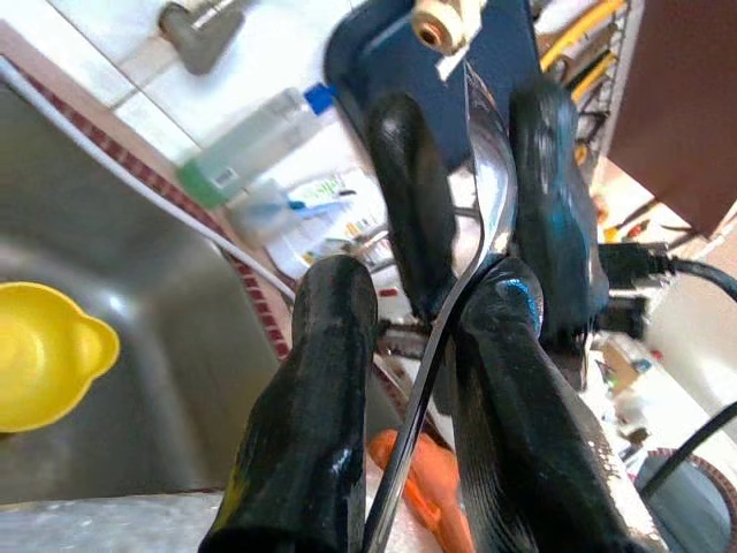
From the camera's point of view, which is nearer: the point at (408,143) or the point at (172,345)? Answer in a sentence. Weighing the point at (408,143) against the point at (172,345) for camera distance, the nearer is the point at (408,143).
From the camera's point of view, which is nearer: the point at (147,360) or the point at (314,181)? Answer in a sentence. Weighing the point at (147,360) against the point at (314,181) for camera distance, the nearer is the point at (147,360).
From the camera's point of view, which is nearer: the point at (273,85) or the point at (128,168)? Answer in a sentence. Weighing the point at (273,85) against the point at (128,168) for camera distance, the nearer is the point at (128,168).
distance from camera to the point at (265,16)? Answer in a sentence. The range from the camera to the point at (265,16) is 474 mm.
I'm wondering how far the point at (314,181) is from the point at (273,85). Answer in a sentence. In the real scene, the point at (273,85) and the point at (314,181) are separated by 126 mm, point to point.
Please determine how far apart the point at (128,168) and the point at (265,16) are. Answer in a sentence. The distance separating the point at (128,168) and the point at (265,16) is roughly 209 mm.
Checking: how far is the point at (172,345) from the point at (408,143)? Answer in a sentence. Measured point to point, the point at (172,345) and the point at (408,143) are 474 mm apart.
